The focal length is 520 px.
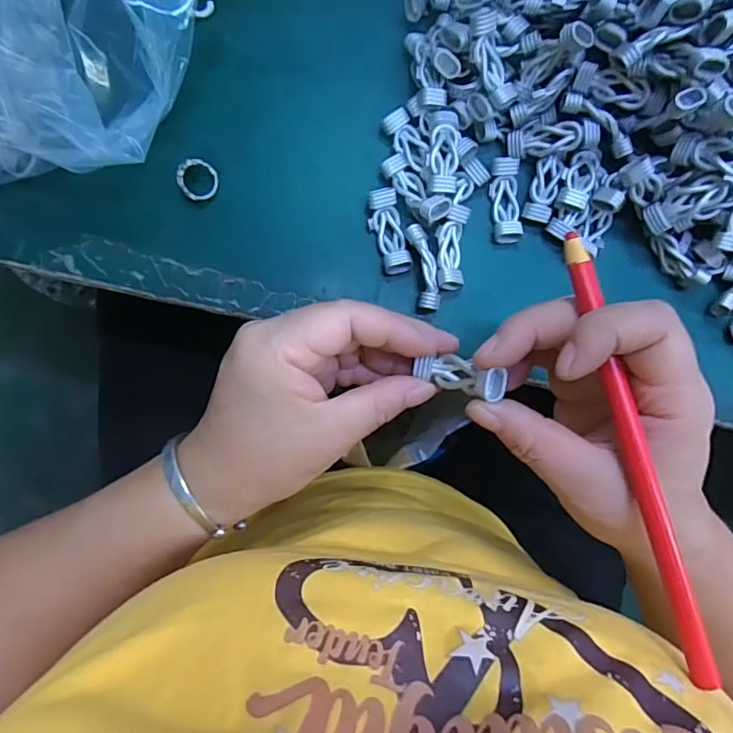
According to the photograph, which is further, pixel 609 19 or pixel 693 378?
pixel 609 19

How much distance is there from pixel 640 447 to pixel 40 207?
315 mm

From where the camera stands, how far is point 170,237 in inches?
11.10

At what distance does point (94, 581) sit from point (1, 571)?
0.042 metres

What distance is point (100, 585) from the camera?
8.32 inches

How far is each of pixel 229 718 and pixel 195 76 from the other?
0.965 feet

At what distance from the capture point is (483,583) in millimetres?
213

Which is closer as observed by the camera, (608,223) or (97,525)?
(97,525)

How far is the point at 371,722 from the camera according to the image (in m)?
0.155

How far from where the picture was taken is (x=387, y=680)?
165 millimetres

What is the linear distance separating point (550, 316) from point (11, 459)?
112.8 cm

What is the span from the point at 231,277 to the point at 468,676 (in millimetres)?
216

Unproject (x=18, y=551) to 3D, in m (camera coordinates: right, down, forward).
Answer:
(-0.147, 0.078, 0.222)

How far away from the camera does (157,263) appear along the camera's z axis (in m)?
0.282

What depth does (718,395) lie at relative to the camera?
29.9 centimetres

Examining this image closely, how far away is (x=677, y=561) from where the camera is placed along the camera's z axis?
0.190 meters

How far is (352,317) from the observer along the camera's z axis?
210mm

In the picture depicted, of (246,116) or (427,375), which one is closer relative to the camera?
(427,375)

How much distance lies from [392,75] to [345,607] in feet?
0.878

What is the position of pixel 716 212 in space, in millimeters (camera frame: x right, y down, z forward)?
(178, -79, 267)

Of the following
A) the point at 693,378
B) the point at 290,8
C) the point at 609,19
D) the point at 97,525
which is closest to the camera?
the point at 693,378

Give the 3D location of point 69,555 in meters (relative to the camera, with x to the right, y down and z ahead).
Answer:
(-0.123, 0.078, 0.216)

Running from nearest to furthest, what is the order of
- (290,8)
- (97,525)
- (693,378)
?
(693,378) < (97,525) < (290,8)
